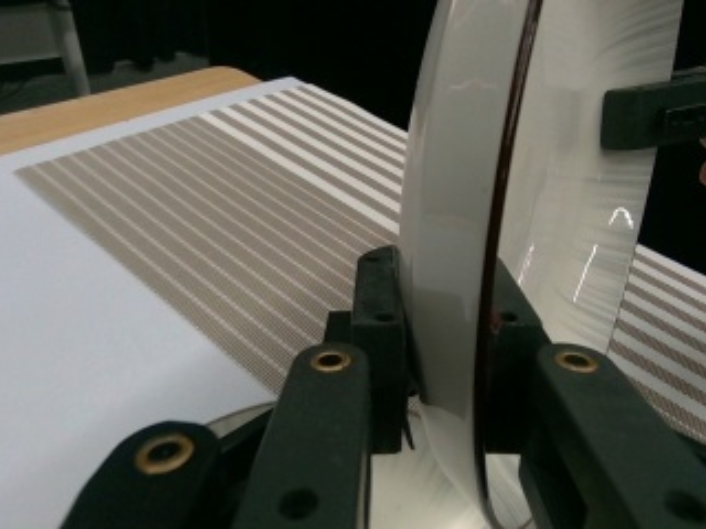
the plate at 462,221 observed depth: 69 millimeters
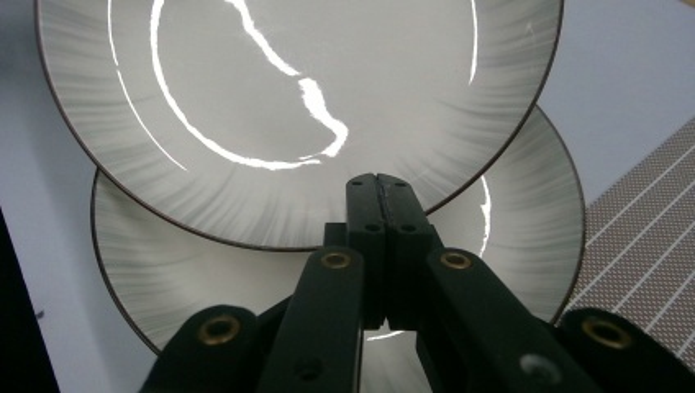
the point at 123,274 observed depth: 126 millimeters
